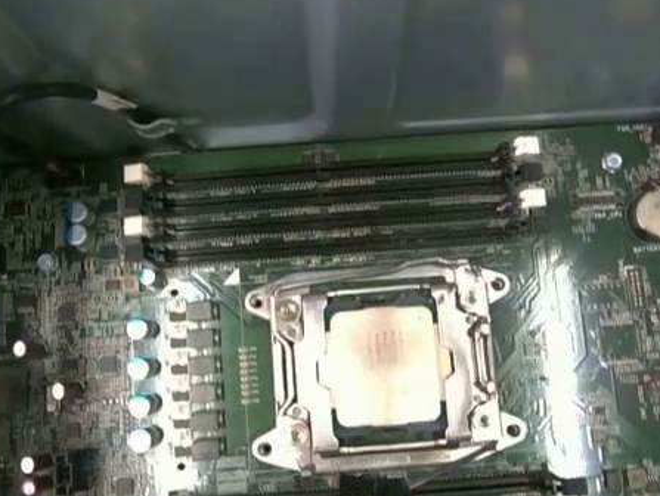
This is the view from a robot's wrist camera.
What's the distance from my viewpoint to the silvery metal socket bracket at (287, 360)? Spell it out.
Two hundred twenty-one millimetres.
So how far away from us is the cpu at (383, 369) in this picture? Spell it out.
Two hundred sixteen millimetres.
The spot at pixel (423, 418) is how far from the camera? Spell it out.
Two hundred thirteen millimetres.
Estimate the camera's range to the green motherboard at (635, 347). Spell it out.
Two hundred twenty-five millimetres.
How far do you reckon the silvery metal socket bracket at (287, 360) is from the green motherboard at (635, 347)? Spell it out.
One hundred thirty-seven millimetres.
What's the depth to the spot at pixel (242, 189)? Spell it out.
Two hundred thirty-eight millimetres.
